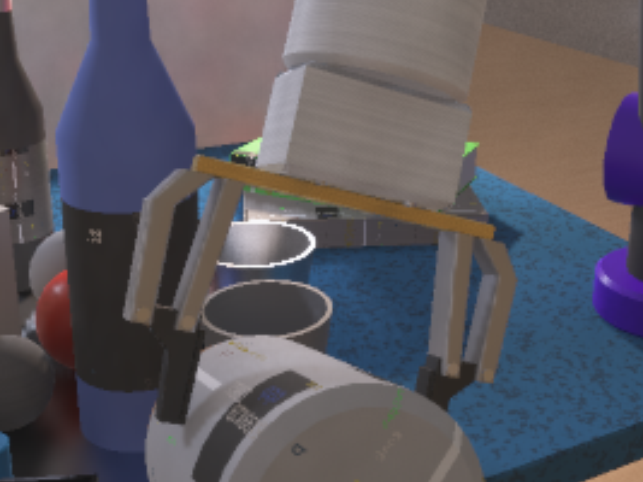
<question>In three-dimensional space, how far apart are the ball at x=3, y=381 and the spot at x=78, y=30?</question>
<answer>59.7 cm</answer>
<question>Distance from camera to the spot at x=78, y=30 minus distance to the spot at x=405, y=160: what is it?</question>
<answer>76.7 cm</answer>
<question>Is the spot at x=617, y=213 farther from the camera than the ball at x=3, y=381, or is it the other way around?</question>
<answer>The spot at x=617, y=213</answer>
